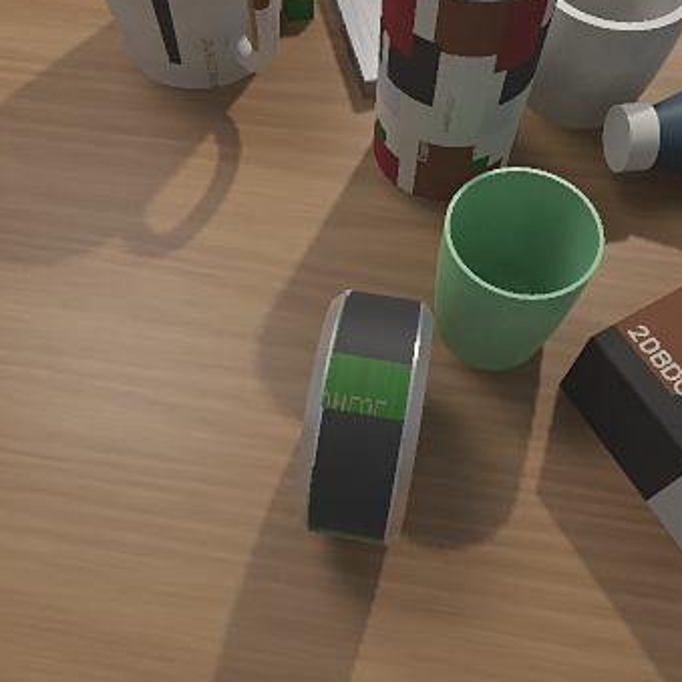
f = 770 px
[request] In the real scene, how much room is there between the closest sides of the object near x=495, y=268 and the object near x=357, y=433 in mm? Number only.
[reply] 13
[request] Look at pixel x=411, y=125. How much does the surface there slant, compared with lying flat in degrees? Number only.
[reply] 90
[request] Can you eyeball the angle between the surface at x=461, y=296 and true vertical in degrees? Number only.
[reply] 1
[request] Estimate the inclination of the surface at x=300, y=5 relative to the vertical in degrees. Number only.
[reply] 0
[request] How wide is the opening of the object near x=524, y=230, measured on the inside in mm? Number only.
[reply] 53
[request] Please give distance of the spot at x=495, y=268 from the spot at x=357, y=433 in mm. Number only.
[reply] 141
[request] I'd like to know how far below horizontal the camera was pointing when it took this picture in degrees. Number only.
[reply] 64
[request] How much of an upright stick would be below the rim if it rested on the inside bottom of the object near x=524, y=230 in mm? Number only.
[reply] 66
